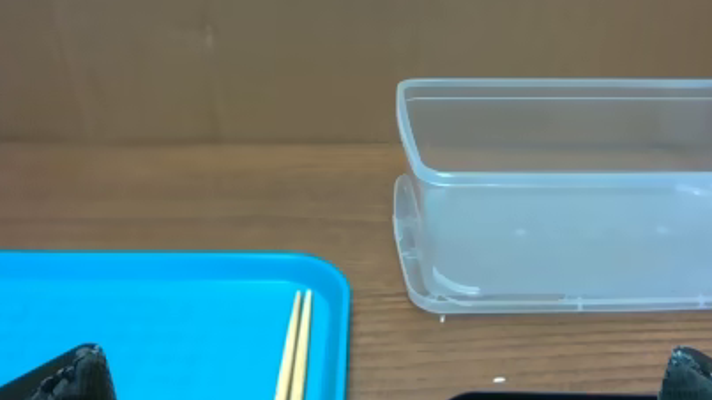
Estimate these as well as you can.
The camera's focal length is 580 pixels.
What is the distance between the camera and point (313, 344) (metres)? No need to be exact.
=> ~0.36 metres
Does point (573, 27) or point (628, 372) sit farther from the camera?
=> point (573, 27)
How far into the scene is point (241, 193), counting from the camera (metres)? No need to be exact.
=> ~0.54 metres
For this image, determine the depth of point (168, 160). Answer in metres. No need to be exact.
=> ~0.61 metres
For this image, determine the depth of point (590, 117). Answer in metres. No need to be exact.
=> ~0.50 metres
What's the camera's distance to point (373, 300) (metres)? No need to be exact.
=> ~0.40 metres
